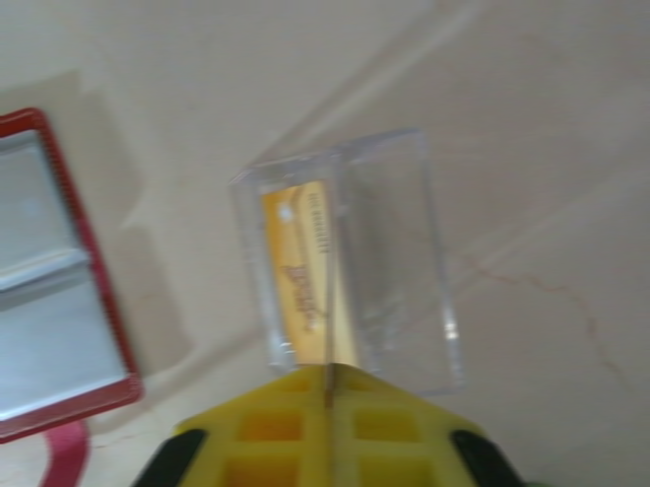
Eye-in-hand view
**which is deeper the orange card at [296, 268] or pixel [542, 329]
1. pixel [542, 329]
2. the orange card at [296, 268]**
1

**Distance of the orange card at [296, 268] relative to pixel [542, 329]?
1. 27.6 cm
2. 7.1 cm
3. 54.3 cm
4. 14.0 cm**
4

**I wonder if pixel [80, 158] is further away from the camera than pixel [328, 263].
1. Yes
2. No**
1

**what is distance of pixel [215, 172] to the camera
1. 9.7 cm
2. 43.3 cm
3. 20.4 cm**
3

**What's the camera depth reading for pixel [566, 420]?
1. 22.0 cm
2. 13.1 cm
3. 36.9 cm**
1

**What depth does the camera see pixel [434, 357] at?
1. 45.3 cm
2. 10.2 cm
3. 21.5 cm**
3

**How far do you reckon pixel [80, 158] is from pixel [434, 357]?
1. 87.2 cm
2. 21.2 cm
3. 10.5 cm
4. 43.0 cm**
2

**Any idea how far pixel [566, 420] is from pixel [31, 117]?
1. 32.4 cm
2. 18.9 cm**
1

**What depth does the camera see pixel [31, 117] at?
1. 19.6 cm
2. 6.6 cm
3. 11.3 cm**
1

